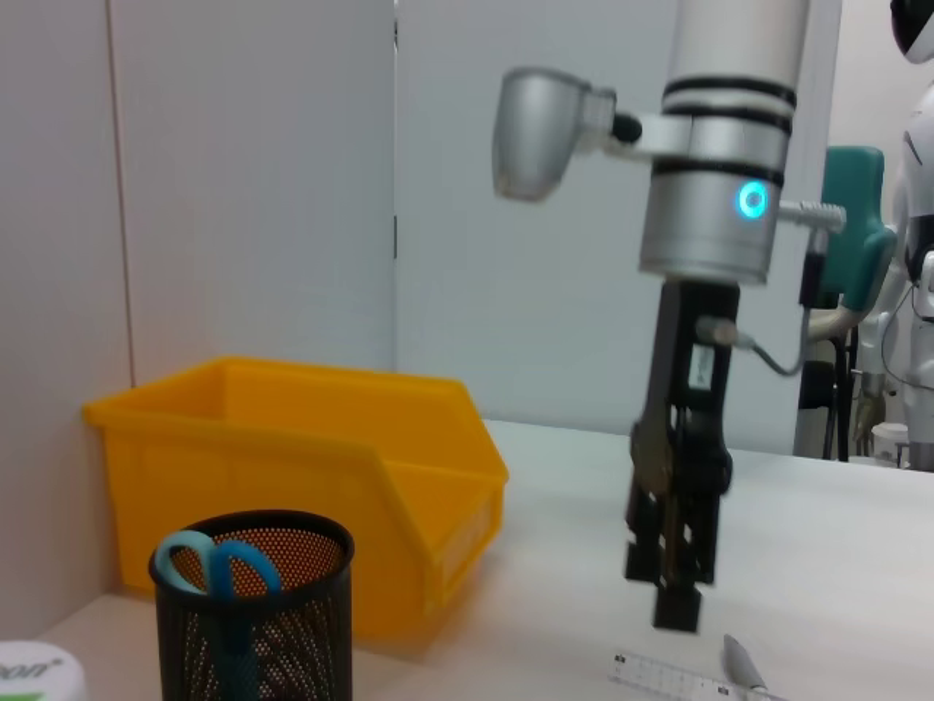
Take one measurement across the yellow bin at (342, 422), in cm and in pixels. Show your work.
Real span ≈ 23.8 cm
Opposite edges: (109, 475), (500, 519)
Span in the image = √((500 - 109)² + (519 - 475)²) = 393 px
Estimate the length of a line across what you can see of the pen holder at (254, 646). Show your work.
Real span ≈ 7.6 cm
Opposite edges: (156, 606), (350, 606)
Span in the image = 350 - 156 = 194 px
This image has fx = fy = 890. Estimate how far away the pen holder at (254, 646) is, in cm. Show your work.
Distance from the camera = focal length × real span / span in the image = 890 × 7.6 / 194 = 34.9 cm
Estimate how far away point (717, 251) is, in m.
0.373
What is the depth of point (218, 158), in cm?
61.6
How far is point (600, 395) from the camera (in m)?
0.884
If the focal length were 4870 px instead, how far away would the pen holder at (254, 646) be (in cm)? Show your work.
Distance from the camera = focal length × real span / span in the image = 4870 × 7.6 / 194 = 190.8 cm
